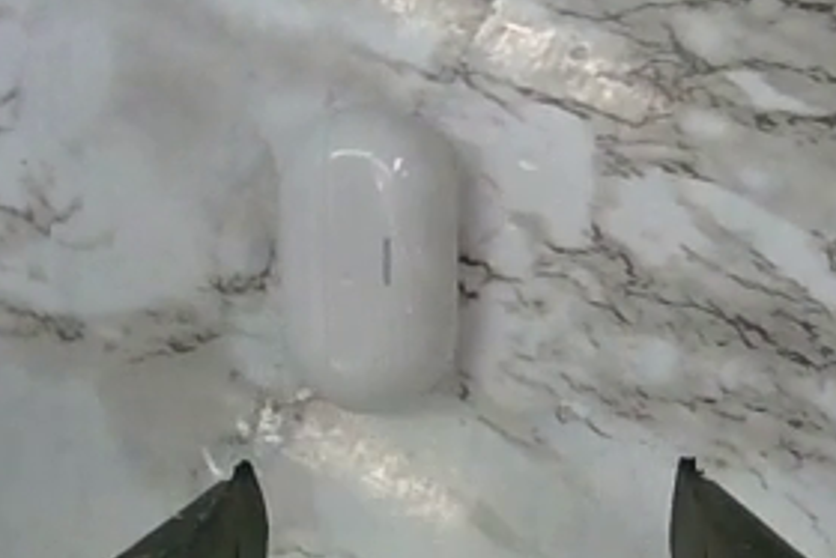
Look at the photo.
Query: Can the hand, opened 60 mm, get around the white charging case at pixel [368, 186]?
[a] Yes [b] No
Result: a
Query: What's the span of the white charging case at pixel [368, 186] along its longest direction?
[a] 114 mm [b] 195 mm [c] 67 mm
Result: c
